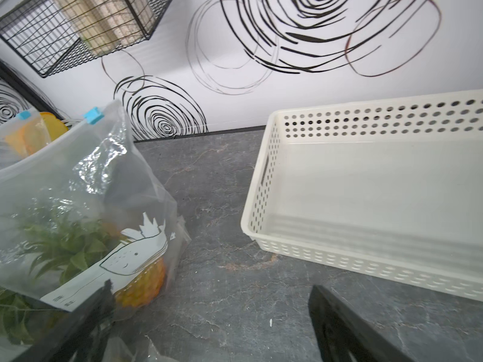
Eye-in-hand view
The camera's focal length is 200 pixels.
Query: I need to know whether the white perforated basket near x=378, y=192 is less than 30 inches from the hand's fingertips.
Result: yes
